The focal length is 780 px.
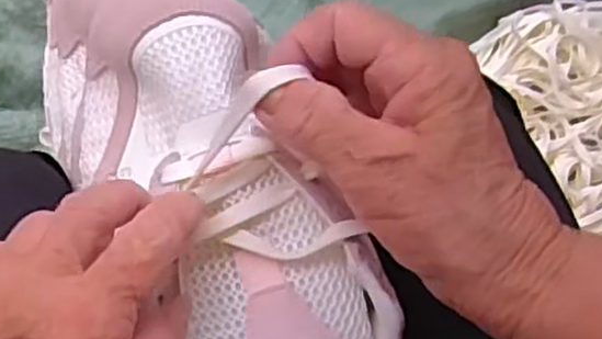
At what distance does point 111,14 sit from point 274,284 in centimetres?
12.9

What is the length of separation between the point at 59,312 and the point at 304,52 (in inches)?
4.55

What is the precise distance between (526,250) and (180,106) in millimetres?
141

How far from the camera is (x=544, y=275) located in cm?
23.8

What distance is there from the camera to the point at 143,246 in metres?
0.242

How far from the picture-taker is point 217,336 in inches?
11.49

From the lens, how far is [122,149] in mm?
325

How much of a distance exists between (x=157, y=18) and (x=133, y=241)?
4.07 inches

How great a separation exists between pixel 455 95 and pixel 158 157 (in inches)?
4.96

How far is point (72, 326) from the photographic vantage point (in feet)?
0.728

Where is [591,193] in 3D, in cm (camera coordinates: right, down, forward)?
(27.0, 2.4, 74.7)

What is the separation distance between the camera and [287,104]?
25.1 cm

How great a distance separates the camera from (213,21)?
1.012 ft

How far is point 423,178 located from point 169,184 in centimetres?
11.1

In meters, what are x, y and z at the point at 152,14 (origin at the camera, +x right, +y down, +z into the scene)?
(-0.058, -0.060, 0.306)

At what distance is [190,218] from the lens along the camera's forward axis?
10.23 inches

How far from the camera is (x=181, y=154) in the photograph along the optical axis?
1.003 feet

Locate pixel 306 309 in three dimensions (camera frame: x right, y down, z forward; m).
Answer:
(0.002, 0.053, 0.293)
